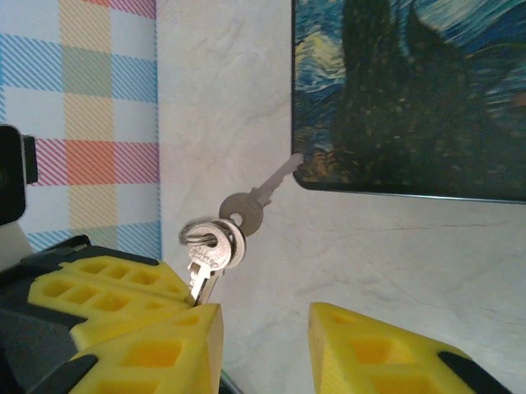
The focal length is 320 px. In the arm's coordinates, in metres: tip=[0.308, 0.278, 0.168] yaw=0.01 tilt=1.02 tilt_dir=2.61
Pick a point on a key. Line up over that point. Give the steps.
Key: pixel (210, 260)
Spot straight below the gripper: (486, 256)
Offset right in the image ≈ -0.022 m
Offset up in the image ≈ 0.015 m
Image right, in the arm's axes = (cos(yaw), sin(yaw)) = (cos(0.01), sin(0.01)) = (1.000, 0.010)
Image up, in the arm's axes = (-sin(yaw), cos(yaw)) = (-0.010, 1.000)
Move = offset right · image right + offset up · image up = -0.022 · (1.000, 0.010) + 0.015 · (-0.010, 1.000) = (-0.022, 0.015) m
Goal = tip + move = (0.308, 0.278) + (-0.022, 0.015) = (0.286, 0.293) m
Distance to move = √((-0.022)² + 0.015²) = 0.027 m
Lined up already (within 0.02 m)? 0.027 ≥ 0.02, so no
